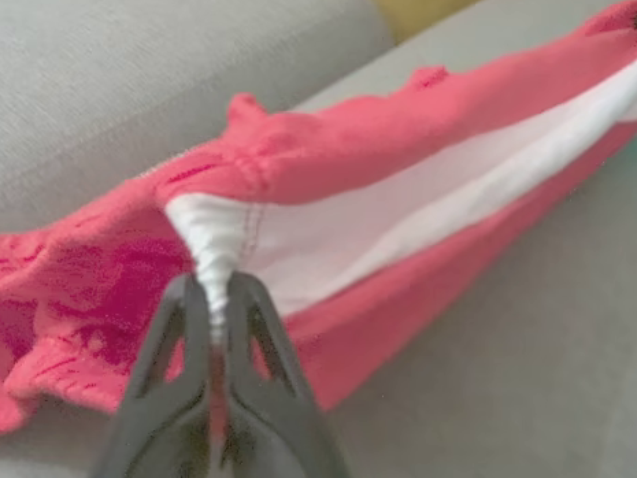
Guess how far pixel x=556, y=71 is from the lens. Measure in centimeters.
about 24.9 cm

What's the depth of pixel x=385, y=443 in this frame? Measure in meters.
about 0.195 m

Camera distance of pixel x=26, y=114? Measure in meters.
about 0.436 m

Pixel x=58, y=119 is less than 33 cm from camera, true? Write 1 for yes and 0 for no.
0

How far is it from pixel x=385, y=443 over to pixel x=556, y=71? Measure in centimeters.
about 14.3 cm

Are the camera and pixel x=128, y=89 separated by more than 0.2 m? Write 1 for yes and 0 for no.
1

